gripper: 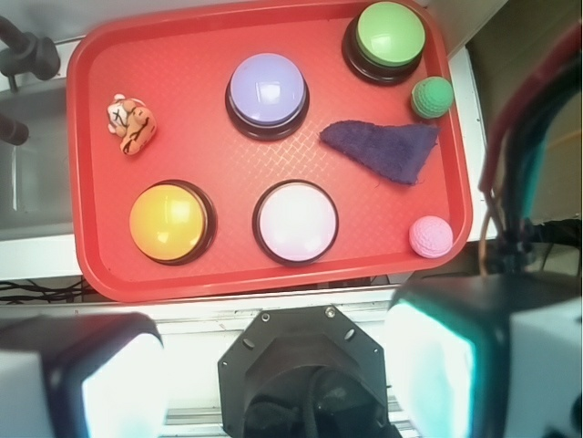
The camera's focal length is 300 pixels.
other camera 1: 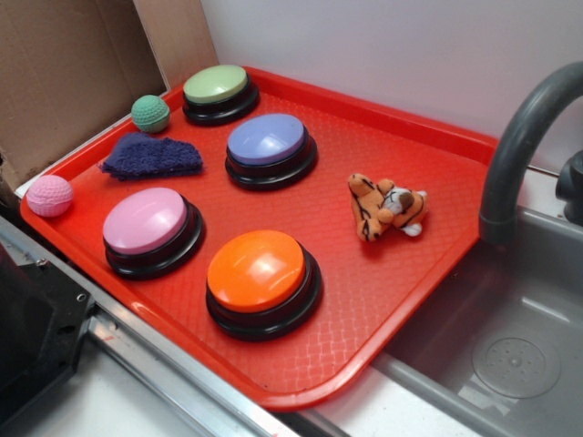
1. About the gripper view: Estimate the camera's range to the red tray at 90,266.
0.292 m
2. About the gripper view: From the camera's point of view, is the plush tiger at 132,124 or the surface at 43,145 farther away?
The surface at 43,145
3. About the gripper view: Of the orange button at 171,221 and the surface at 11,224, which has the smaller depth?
The orange button at 171,221
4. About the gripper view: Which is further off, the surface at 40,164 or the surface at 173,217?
The surface at 40,164
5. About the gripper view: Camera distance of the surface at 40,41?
0.289 m
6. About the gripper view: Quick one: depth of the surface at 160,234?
0.269 m
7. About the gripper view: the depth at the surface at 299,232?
0.276 m
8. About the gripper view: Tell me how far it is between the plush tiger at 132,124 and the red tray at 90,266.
0.145 m
